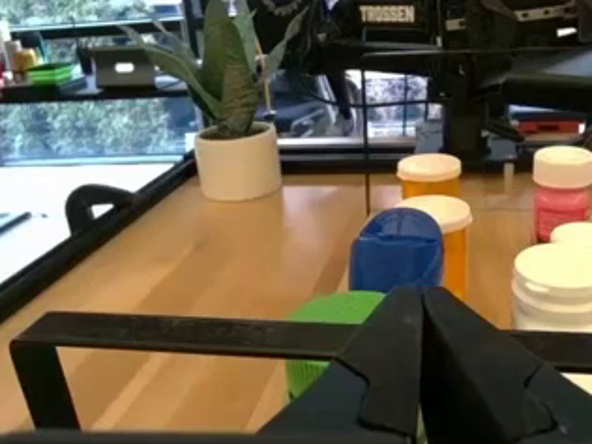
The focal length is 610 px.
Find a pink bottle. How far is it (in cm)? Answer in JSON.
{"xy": [561, 163], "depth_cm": 41.3}
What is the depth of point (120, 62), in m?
2.12
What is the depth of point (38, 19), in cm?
306.7
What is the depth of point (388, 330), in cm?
8.4
